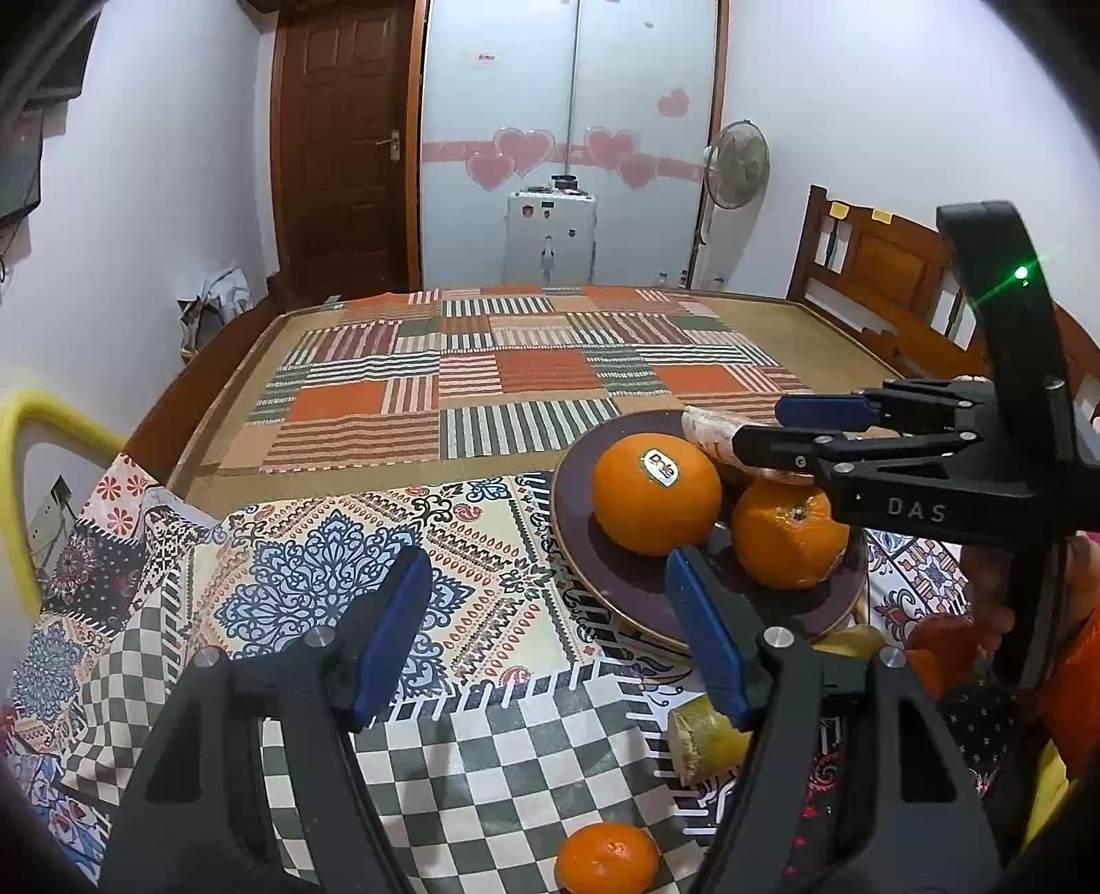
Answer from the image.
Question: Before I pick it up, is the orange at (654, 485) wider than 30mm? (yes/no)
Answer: Yes.

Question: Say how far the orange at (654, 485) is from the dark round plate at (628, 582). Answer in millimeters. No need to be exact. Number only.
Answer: 50

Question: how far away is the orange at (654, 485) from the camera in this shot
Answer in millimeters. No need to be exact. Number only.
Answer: 181

